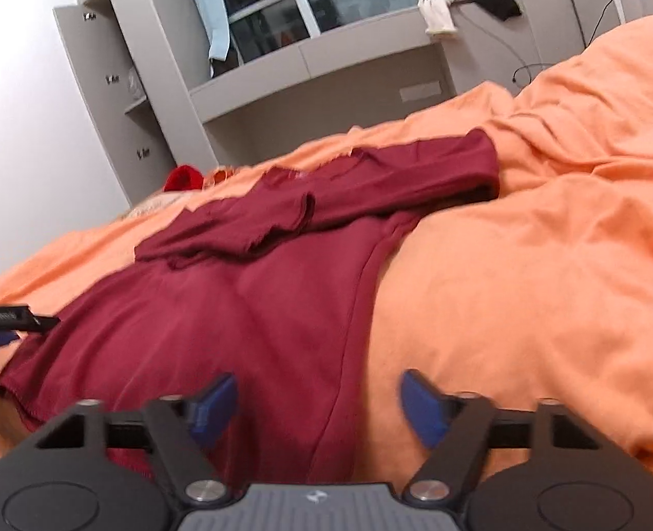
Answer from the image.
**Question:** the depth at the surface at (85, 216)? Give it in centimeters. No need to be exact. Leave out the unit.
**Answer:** 174

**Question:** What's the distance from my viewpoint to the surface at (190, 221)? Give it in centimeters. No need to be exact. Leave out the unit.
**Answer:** 55

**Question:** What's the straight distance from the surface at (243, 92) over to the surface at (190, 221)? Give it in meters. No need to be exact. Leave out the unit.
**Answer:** 1.51

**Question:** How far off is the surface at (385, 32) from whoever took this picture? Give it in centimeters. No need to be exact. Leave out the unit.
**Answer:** 151

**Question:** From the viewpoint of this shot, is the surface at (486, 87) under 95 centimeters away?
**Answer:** yes

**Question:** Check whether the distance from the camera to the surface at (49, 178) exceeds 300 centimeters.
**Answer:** no

